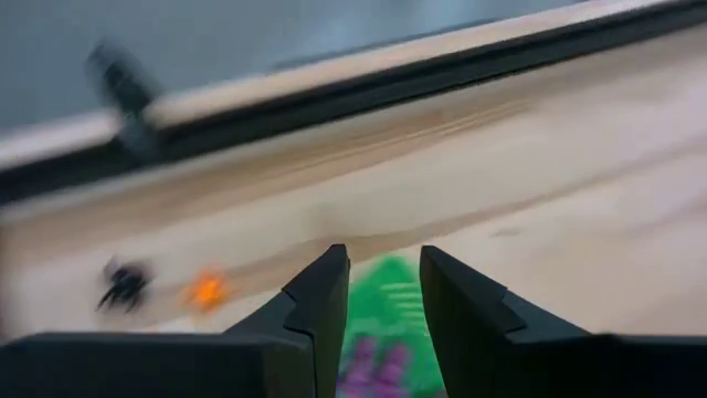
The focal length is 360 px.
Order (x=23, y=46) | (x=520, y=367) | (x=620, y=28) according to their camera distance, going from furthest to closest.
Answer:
(x=620, y=28)
(x=23, y=46)
(x=520, y=367)

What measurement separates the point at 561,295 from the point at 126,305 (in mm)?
277

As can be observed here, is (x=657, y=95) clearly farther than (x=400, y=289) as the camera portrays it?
Yes

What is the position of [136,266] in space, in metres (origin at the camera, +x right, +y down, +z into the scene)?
(-0.133, 0.039, 0.215)

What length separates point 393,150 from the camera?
0.805 feet

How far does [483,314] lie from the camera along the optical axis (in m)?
0.067

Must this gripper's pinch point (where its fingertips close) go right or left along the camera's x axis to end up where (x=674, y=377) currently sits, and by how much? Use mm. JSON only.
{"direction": "right", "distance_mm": 22}

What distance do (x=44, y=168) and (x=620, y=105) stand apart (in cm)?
39.3

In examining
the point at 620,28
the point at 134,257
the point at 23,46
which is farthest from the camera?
the point at 620,28

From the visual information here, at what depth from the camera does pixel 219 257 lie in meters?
0.222

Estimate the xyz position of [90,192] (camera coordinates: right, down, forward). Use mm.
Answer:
(-164, -6, 219)

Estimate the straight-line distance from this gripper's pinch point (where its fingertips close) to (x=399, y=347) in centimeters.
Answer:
12.1

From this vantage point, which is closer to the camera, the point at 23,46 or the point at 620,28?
the point at 23,46

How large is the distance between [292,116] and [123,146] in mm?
99

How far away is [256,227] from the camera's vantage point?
0.227 meters

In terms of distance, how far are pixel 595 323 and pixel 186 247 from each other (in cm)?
27.3

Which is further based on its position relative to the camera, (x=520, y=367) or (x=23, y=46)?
(x=23, y=46)

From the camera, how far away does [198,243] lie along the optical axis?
221 millimetres

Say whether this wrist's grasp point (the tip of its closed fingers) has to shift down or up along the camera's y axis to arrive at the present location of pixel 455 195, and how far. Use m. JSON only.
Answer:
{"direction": "up", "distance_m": 0.024}

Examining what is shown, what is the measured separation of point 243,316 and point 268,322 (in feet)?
0.565

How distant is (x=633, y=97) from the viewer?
27.4 cm

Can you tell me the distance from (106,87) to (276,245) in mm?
133

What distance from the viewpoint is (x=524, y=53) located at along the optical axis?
26.0cm

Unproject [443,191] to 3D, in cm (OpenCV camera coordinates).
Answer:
(6.0, -0.7, 24.4)

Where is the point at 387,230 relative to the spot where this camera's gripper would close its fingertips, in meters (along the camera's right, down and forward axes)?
(0.010, 0.000, 0.126)

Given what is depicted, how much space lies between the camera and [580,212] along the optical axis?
0.253 metres

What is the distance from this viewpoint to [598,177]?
10.22 inches
